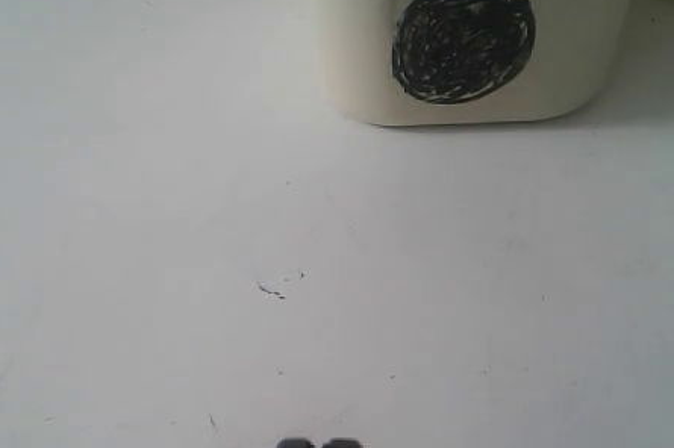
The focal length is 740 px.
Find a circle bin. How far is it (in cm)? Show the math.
Pixel: (470, 56)
Opposite edges: (320, 45), (615, 45)
Span in pixels = 615 − 320 = 295 px
Real span ≈ 12.7 cm
Distance = focal length × real span / span in pixels = 740 × 12.7 / 295 = 31.9 cm
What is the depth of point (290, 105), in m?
0.401
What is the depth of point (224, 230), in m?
0.347
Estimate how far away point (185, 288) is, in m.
0.327
